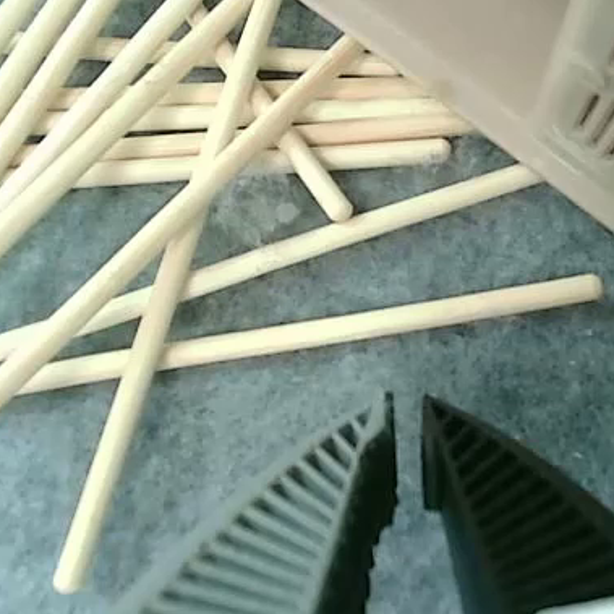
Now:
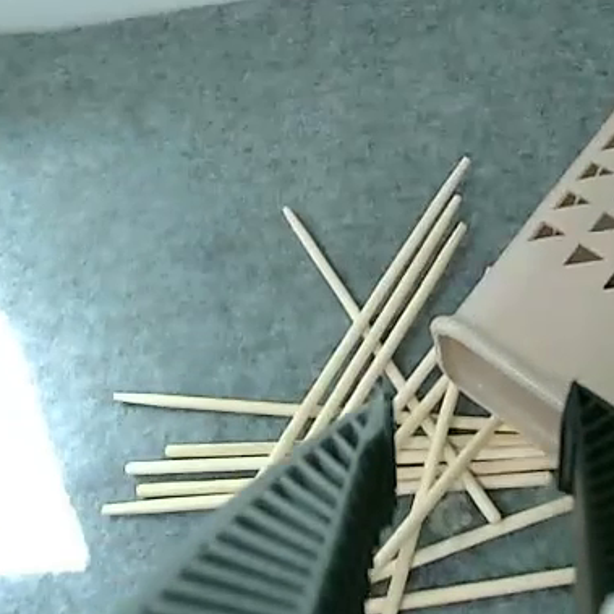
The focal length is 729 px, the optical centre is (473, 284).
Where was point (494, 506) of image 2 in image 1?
[343, 194]
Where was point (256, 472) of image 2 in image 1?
out of view
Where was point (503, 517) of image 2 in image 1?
[357, 214]
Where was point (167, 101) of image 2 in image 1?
out of view
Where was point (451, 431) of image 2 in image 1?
[263, 74]
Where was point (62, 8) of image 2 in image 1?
out of view
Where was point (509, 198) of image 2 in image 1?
out of view
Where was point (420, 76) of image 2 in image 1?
out of view
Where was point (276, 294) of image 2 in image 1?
out of view
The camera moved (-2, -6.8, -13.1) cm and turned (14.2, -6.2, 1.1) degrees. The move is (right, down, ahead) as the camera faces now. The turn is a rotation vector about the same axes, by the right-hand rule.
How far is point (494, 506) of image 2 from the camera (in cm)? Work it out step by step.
Match in image 1: (343, 194)
Lens distortion: small
With the camera's turn undone = (343, 194) rotated by (-14.2, 6.2, -1.1) degrees = (424, 377)
Disparity in y = 377 - 506 = -129 px
Pixels from centre = 377 - 284 = 93 px
Depth = (focal length · move down - pixels from centre · move ahead) / disparity = (729 · (-6.8) - 93 · (-13.1)) / (-129) = (-4957.2 - (-1218.3)) / (-129) = -3738.9 / (-129) = 29.0 cm
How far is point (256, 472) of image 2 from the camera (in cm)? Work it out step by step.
Match in image 1: out of view, so can't triangulate
Estimated depth ≈ 32.0 cm
